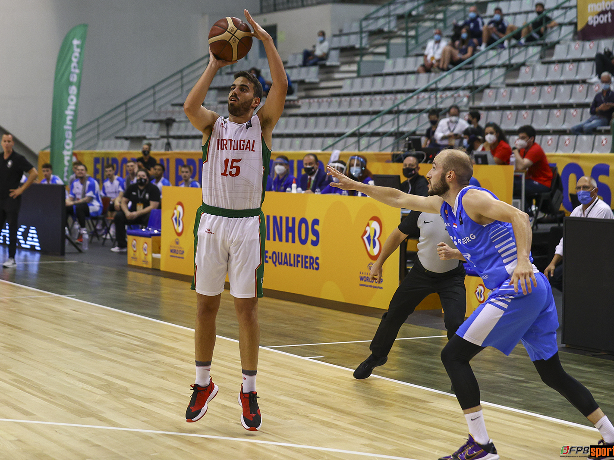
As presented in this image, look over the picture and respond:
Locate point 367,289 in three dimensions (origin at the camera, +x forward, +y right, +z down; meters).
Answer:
(9.77, 0.73, 0.72)

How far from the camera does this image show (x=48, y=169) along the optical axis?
1796cm

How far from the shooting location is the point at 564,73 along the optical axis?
55.5 ft

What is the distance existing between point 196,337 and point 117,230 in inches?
418

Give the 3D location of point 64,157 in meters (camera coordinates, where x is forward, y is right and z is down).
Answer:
(20.24, -6.04, -1.80)

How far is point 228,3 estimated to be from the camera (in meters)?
30.3

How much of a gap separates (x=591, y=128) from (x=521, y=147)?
305cm

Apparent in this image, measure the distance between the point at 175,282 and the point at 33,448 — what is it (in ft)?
23.8

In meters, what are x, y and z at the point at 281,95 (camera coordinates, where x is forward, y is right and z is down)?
(4.71, -0.15, -0.78)

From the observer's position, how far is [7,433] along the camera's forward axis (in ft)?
15.4

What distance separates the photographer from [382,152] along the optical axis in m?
15.0

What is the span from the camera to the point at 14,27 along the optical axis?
26898 millimetres

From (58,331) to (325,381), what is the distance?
124 inches

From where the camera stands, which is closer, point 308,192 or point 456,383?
point 456,383

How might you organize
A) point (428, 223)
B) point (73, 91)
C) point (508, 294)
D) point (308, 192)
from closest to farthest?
point (508, 294)
point (428, 223)
point (308, 192)
point (73, 91)

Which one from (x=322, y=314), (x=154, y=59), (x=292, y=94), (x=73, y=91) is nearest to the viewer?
(x=322, y=314)

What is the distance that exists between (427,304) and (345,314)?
3.69 feet

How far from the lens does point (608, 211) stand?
8697 millimetres

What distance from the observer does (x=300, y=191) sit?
12351 millimetres

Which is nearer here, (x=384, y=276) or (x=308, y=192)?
(x=384, y=276)

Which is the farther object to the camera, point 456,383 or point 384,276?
point 384,276

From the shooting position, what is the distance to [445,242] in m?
6.51

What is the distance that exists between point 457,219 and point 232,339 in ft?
12.8
